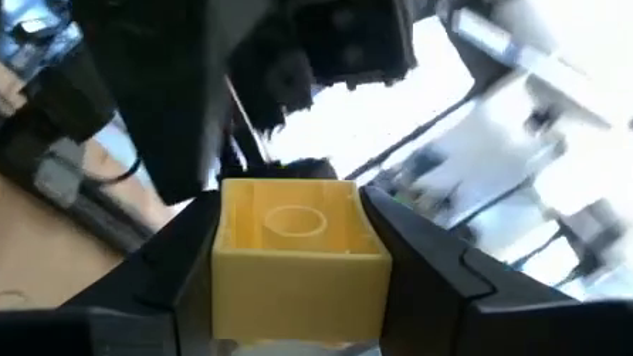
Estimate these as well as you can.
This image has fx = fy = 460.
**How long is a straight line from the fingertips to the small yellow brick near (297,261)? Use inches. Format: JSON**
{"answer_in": 1.1}

